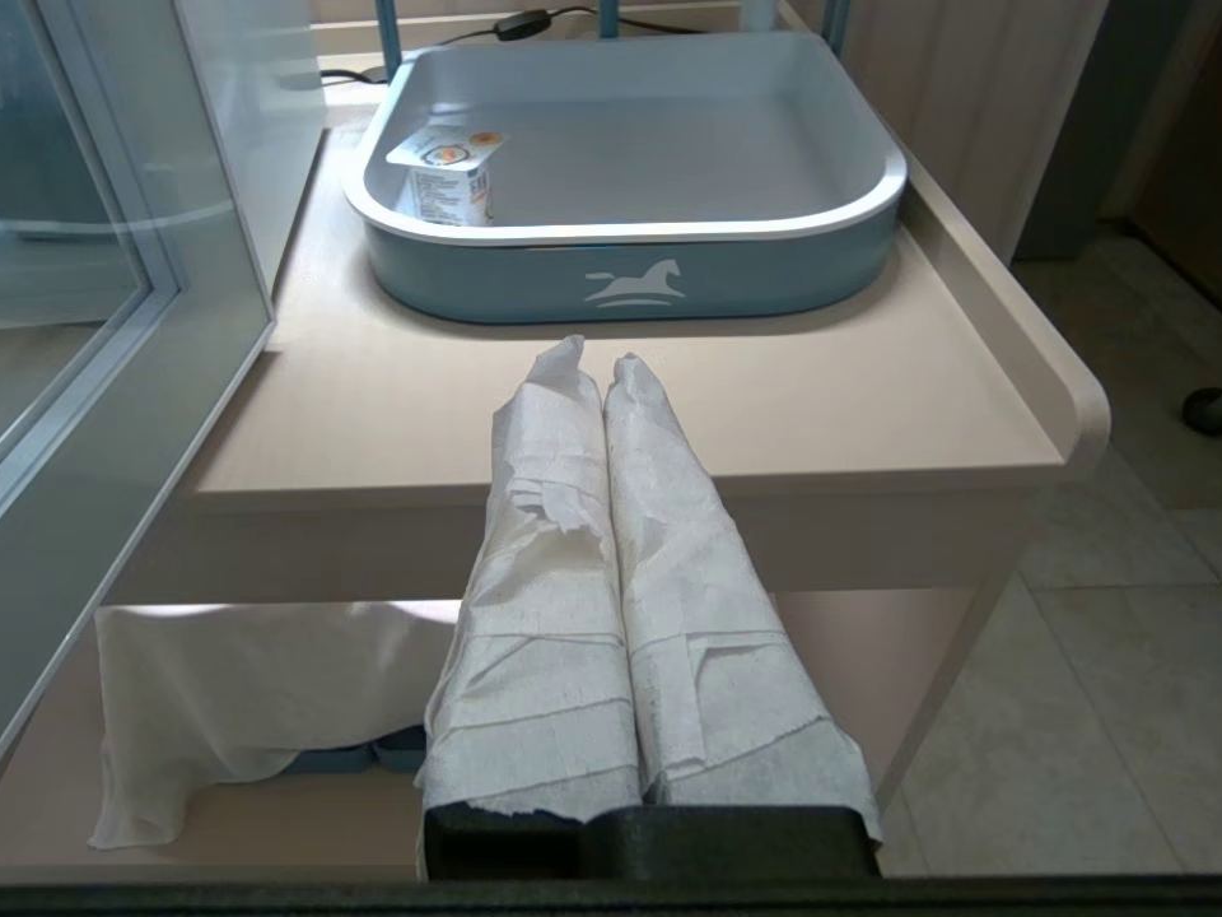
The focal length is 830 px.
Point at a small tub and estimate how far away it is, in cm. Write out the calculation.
Pixel: (448, 178)
Edges: (402, 166), (489, 182)
Apparent size = √((489 − 402)² + (182 − 166)²) = 88 px
True size ≈ 5.5 cm
Depth = focal length × true size / apparent size = 830 × 5.5 / 88 = 51.9 cm
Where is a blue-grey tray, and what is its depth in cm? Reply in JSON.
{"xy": [626, 273], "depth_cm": 47.0}
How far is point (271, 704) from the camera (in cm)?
73.6
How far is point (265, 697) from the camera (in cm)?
73.1
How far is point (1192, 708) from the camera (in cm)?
123.6
